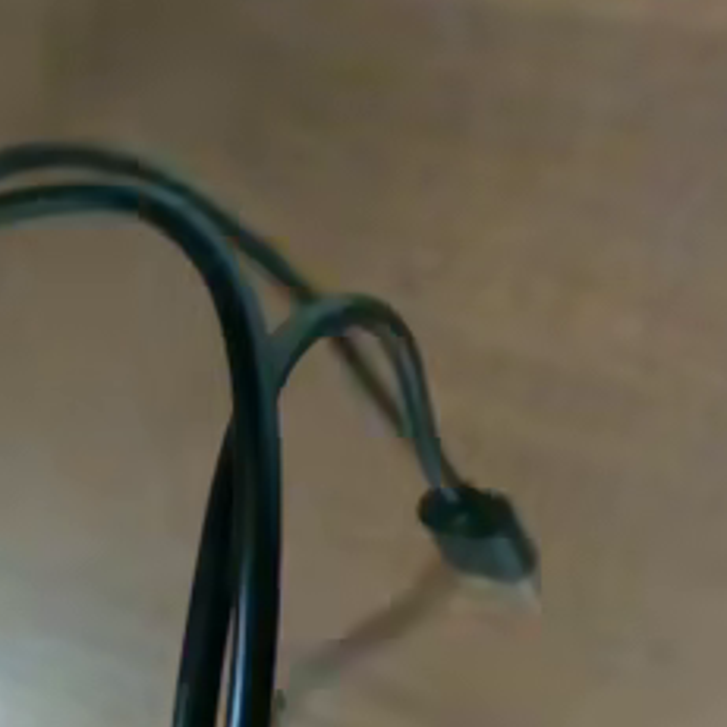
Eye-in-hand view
estimated width of the plug: 1.5 in
